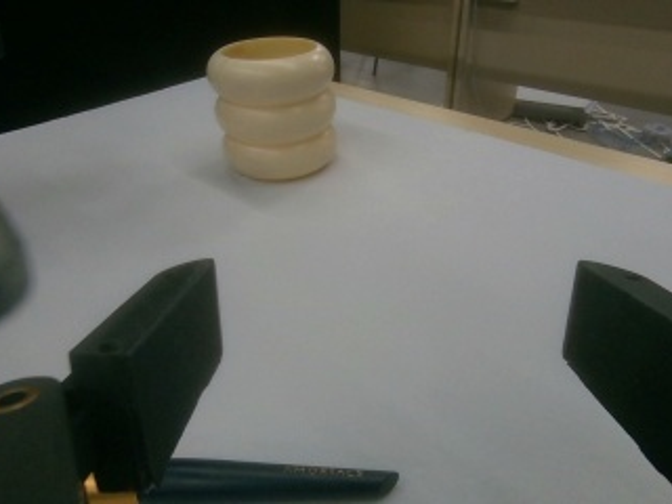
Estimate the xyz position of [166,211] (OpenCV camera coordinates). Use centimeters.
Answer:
(-13.3, -3.2, 36.5)

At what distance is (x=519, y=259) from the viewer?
0.976ft

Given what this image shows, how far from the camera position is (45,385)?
0.064m

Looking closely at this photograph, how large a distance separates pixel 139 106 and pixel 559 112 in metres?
2.098

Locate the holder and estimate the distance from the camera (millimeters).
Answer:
(274, 108), 357 millimeters

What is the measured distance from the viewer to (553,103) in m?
2.147

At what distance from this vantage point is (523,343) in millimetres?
240

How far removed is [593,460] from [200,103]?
53.8cm

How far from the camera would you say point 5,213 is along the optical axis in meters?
0.370

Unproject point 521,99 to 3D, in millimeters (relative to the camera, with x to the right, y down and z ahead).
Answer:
(907, -742, 2187)

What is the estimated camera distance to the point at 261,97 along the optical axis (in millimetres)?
349

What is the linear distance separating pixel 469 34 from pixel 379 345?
1740 mm

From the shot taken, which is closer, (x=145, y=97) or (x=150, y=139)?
(x=150, y=139)

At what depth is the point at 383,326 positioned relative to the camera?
256 millimetres

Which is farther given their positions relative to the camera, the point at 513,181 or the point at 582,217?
the point at 513,181

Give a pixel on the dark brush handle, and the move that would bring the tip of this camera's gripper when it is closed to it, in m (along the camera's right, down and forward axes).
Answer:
(274, 479), offset (-0.036, 0.083, 0.067)

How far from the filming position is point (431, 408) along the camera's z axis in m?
0.212

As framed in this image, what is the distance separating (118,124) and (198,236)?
0.267 meters

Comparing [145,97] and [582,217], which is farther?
[145,97]
